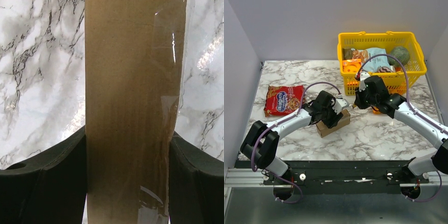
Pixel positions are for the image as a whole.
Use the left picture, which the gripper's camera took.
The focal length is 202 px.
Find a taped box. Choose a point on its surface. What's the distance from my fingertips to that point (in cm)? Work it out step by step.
Where the fingertips would meet: pixel (127, 128), depth ≈ 14.9 cm
Taped box: pixel (131, 80), depth ≈ 10.7 cm
Forward = object depth - fingertip depth = 10.7 - 14.9 = -4.2 cm
Right of the fingertips ≈ 0.4 cm
Down from the fingertips ≈ -3.1 cm
Straight-line distance = sqrt(forward^2 + right^2 + down^2) = sqrt((-4.2)^2 + 0.4^2 + (-3.1)^2) = 5.2 cm
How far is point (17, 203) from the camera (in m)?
0.055
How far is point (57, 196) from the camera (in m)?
0.074
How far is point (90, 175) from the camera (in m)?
0.119
